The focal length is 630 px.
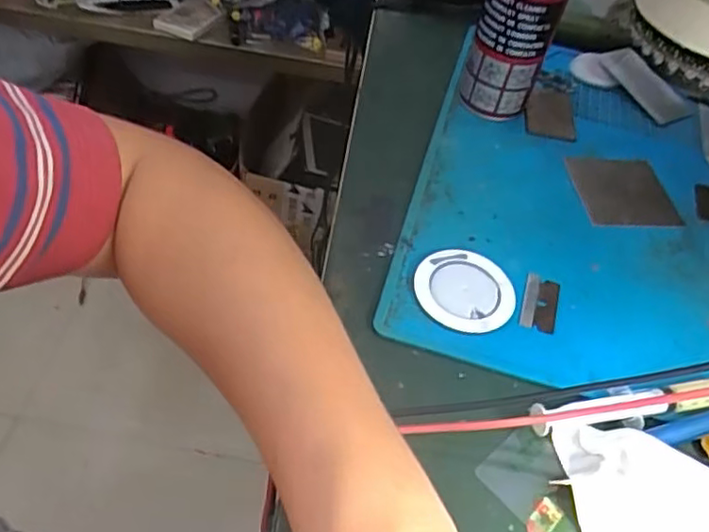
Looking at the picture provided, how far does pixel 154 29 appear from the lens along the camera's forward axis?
3.027 ft

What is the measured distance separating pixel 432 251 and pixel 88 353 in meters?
0.973

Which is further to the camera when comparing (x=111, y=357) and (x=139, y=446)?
(x=111, y=357)

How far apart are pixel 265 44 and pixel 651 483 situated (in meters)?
0.796

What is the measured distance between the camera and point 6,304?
1143mm

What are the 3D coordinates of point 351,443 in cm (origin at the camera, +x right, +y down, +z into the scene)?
(-0.1, 5.7, 20.2)

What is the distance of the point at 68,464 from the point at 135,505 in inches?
5.05

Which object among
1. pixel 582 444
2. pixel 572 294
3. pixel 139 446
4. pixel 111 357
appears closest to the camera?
pixel 582 444

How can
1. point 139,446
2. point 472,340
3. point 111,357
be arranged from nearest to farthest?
point 472,340 → point 139,446 → point 111,357

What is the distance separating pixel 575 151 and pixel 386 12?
0.708 ft

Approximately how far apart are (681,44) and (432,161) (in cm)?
16.2

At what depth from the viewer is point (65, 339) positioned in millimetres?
1168

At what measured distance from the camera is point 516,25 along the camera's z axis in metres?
0.407

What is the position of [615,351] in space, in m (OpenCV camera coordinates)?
(0.143, 0.047, 0.349)

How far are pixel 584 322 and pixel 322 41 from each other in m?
0.691

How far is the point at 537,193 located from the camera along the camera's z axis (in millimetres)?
411

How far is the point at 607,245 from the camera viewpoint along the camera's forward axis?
399 mm

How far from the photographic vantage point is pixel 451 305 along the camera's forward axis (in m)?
0.346

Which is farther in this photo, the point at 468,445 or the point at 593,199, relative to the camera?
the point at 593,199

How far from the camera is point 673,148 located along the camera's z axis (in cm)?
47.2

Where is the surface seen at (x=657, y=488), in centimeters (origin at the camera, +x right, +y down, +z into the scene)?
(13.6, 9.9, 28.4)

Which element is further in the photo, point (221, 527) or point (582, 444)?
point (221, 527)

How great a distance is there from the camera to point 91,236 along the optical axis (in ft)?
0.922
